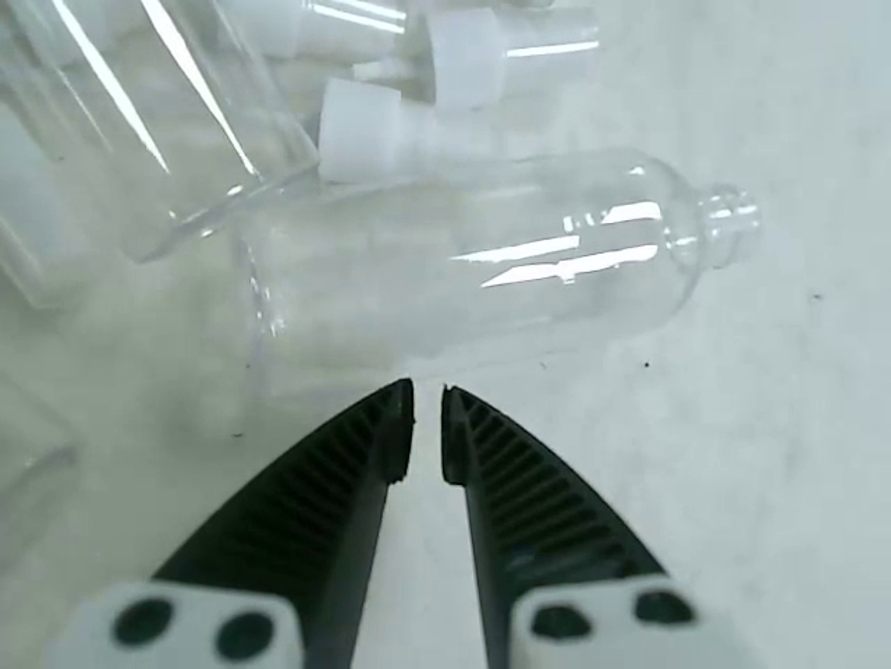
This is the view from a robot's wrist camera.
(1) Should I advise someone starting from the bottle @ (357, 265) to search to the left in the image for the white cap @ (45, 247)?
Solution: Yes.
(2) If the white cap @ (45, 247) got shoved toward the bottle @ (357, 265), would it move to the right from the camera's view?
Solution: Yes.
